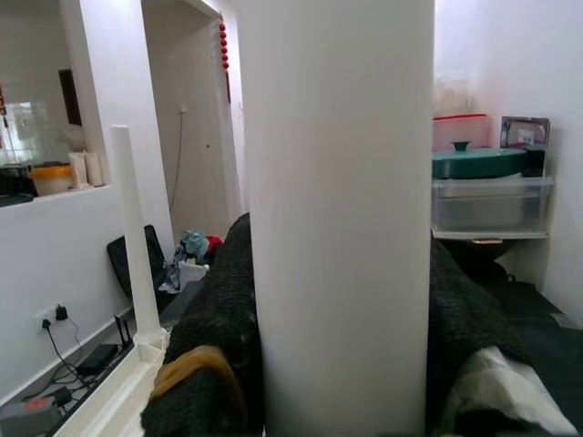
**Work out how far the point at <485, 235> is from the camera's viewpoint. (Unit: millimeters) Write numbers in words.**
Eight hundred fifty-nine millimetres.

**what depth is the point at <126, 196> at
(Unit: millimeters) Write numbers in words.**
Five hundred seventy-four millimetres.

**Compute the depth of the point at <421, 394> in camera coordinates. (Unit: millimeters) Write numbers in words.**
Sixty-one millimetres.

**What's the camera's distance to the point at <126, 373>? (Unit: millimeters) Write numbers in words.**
Five hundred sixty-two millimetres.

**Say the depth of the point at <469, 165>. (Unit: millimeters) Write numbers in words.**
Eight hundred fifty-nine millimetres.

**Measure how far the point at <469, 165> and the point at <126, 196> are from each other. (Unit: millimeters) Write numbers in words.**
Seven hundred twenty-eight millimetres.

